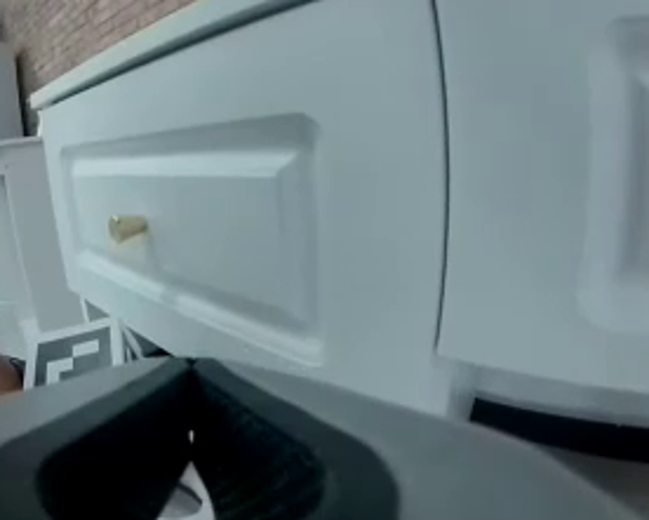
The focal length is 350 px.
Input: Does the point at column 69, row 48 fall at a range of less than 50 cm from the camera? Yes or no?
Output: No.
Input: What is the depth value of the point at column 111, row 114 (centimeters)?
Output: About 21.1 cm.
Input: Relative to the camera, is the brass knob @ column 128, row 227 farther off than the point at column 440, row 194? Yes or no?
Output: Yes.
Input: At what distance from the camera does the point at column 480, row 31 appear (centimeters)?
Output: About 10.7 cm.
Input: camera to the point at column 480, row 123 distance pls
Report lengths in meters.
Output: About 0.121 m.
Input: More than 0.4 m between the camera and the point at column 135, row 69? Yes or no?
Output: No.
